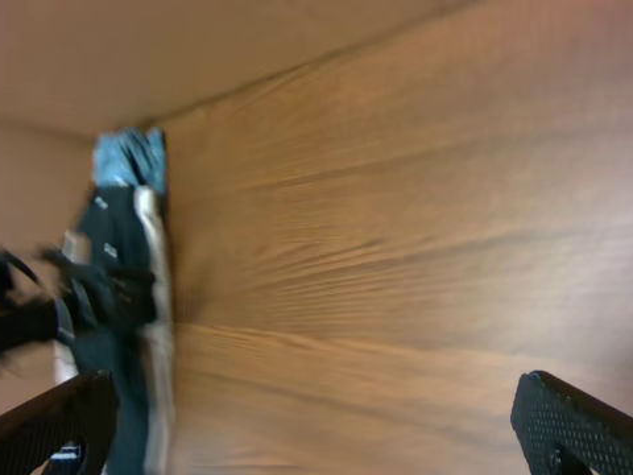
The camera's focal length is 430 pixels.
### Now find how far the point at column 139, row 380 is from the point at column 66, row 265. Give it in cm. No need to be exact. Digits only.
27

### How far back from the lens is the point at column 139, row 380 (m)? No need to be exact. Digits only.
0.73

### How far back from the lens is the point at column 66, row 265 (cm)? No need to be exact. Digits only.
56

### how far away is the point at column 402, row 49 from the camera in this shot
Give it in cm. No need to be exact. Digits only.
51

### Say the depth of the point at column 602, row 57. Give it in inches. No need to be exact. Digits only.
15

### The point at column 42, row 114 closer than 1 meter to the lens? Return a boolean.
true

